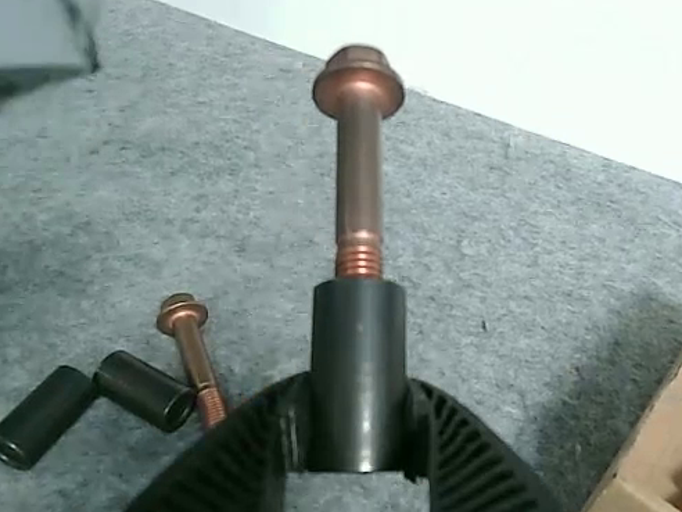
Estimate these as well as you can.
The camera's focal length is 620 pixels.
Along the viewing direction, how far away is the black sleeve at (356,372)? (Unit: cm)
11.7 cm.
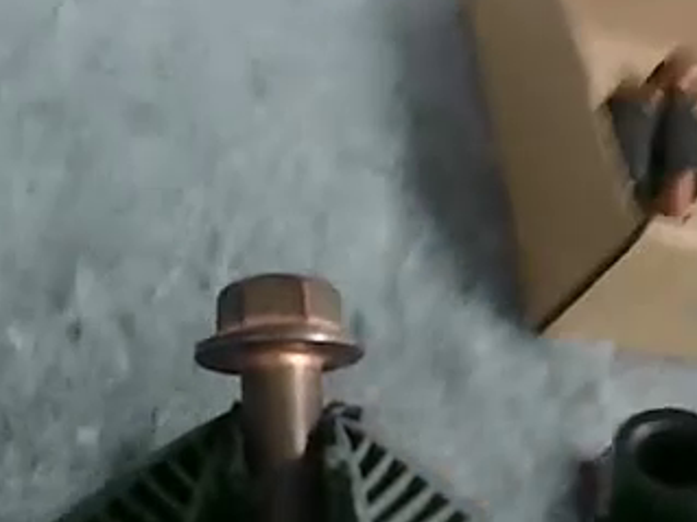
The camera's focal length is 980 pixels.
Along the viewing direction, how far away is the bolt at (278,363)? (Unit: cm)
11.4 cm.
